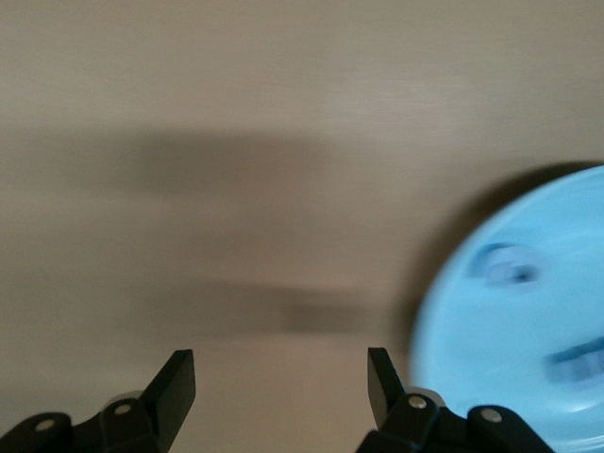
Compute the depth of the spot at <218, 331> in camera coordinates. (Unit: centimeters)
21.3
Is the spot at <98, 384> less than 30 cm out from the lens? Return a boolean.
true
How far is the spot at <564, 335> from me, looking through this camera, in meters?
0.207
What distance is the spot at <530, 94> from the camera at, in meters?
0.179
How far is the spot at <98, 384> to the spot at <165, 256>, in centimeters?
9.7
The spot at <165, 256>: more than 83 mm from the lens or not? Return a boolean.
true
